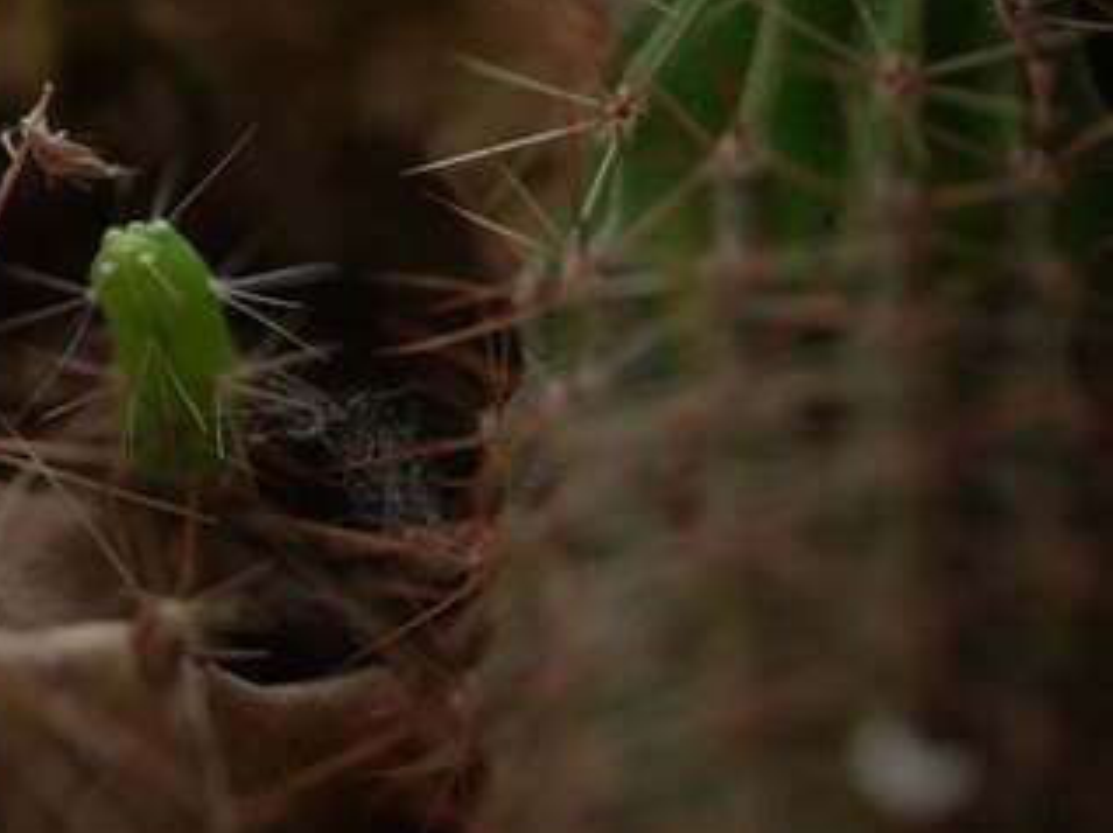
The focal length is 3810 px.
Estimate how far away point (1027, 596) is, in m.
0.237
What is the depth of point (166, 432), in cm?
29.1
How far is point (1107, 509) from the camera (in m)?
0.242
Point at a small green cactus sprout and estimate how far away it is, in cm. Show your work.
Pixel: (166, 351)
Edges: (141, 222), (194, 481)
Apparent size = √((194 - 141)² + (481 - 222)²) = 264 px
True size ≈ 2.0 cm
Depth = focal length · true size / apparent size = 3810 · 2.0 / 264 = 28.9 cm
